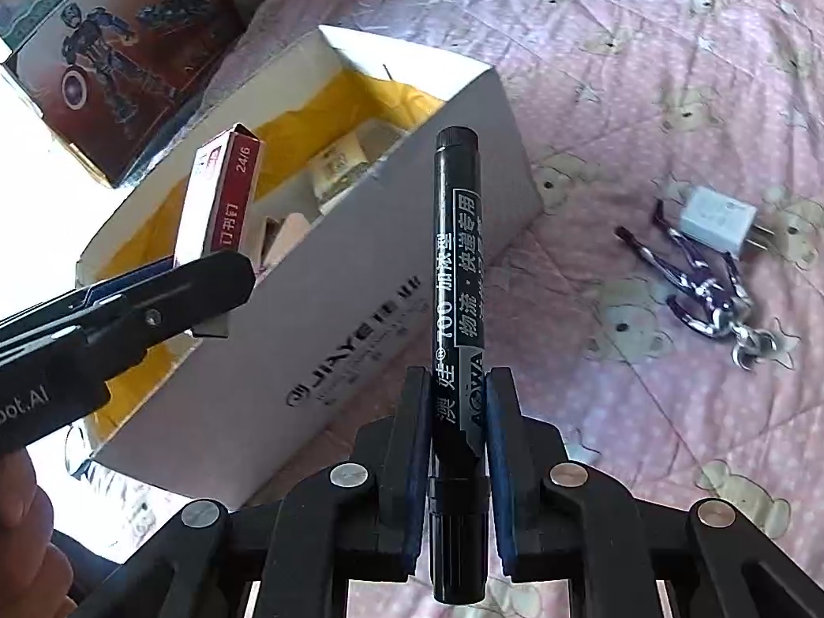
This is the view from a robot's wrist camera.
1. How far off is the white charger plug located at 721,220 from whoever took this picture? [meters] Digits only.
0.254
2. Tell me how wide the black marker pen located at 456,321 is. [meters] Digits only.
0.013
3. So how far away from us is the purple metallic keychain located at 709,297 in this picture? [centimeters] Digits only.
23.7
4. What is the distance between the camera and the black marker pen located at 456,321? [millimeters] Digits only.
124
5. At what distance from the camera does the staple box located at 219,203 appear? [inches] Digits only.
5.7
